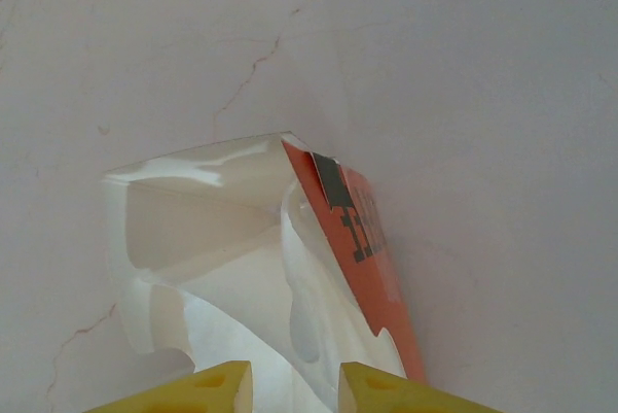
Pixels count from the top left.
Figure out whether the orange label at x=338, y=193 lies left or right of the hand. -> Right.
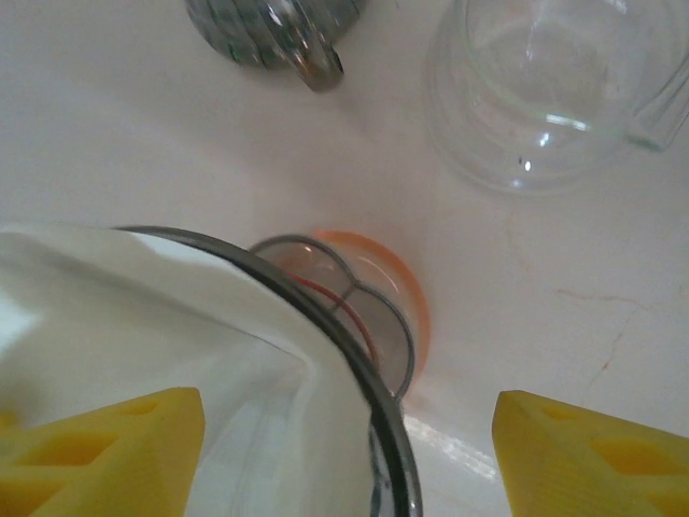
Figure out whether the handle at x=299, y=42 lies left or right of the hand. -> Left.
